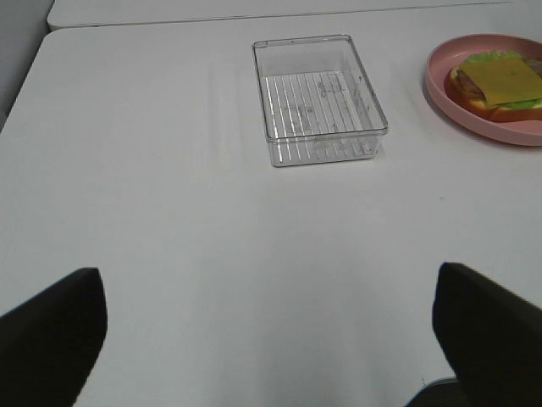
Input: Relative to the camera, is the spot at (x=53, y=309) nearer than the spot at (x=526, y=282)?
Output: Yes
